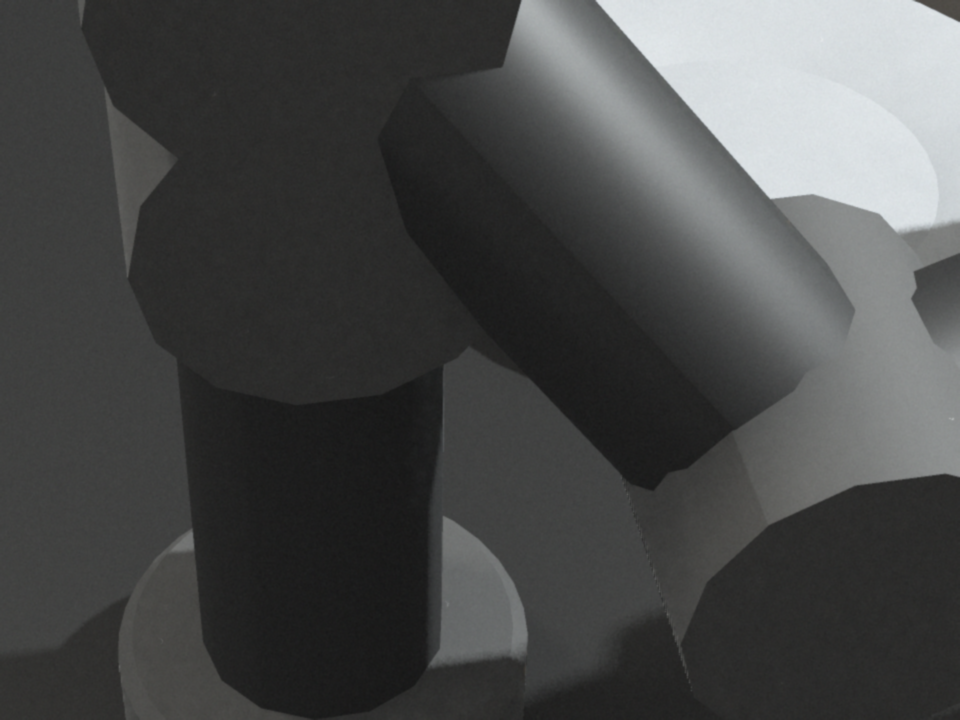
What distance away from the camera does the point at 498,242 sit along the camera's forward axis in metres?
0.463

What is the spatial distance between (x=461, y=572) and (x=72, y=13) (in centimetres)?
35.3

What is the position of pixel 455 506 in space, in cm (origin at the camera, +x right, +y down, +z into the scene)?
(-0.7, 4.4, 69.9)

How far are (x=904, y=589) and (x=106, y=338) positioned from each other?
0.347 metres

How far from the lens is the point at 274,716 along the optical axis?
1.948ft

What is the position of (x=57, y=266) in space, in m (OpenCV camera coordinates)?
(-0.142, -0.031, 0.777)

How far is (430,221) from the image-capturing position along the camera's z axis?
466mm

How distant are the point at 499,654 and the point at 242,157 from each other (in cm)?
20.3

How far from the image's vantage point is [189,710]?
59.5 cm

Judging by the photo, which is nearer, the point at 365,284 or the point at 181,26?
the point at 181,26

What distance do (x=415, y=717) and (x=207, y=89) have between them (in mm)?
213

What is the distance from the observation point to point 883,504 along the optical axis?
0.460m

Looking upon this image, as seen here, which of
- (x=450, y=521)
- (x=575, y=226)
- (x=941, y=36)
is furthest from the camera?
(x=941, y=36)

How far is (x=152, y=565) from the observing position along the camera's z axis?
25.01 inches

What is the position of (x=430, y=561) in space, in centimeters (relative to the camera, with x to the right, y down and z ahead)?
(-1.2, 5.0, 58.1)

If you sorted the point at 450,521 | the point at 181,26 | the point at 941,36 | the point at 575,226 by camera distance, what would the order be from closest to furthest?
the point at 181,26
the point at 575,226
the point at 450,521
the point at 941,36

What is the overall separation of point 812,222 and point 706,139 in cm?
4.7

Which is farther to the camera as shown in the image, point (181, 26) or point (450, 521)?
point (450, 521)

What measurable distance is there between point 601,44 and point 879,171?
37.1 centimetres

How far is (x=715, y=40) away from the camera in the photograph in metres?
0.870

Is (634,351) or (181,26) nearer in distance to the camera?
(181,26)

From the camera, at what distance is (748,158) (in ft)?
2.697

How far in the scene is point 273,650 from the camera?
57.9 cm
